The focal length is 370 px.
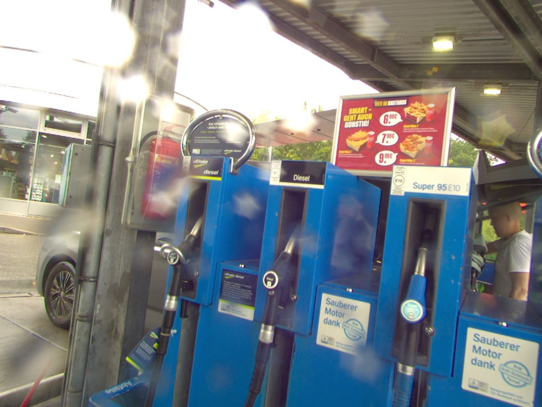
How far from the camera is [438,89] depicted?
4.26ft

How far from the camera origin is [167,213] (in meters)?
1.82

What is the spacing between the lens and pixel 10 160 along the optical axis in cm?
1718

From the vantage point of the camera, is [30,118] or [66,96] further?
[30,118]

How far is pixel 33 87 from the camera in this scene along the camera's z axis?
12.8 m

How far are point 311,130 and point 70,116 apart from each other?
8667mm

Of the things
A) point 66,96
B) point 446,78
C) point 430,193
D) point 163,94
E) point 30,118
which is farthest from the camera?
point 30,118

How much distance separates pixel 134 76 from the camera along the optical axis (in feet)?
6.62

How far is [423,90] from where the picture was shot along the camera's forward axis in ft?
4.35

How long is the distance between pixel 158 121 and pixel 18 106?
14.2 meters

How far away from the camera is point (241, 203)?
1.45 m

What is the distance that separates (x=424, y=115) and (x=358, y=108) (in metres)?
0.30

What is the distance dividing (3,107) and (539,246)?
15.7m

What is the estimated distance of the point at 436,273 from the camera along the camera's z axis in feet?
7.17

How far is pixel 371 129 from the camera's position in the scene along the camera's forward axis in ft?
4.79

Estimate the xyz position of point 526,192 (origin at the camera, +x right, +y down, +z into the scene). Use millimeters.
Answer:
(1391, -57, 2034)

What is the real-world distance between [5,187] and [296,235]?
15.2m

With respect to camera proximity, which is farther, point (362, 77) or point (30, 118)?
point (30, 118)

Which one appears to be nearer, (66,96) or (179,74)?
(179,74)

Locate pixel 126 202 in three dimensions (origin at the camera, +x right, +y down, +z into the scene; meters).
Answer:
(-0.68, 0.00, 1.77)

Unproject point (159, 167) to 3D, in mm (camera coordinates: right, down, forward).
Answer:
(-547, -168, 1839)

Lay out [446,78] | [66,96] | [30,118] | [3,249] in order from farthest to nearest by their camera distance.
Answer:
[30,118] > [66,96] > [3,249] > [446,78]

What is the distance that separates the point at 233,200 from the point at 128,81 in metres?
1.10
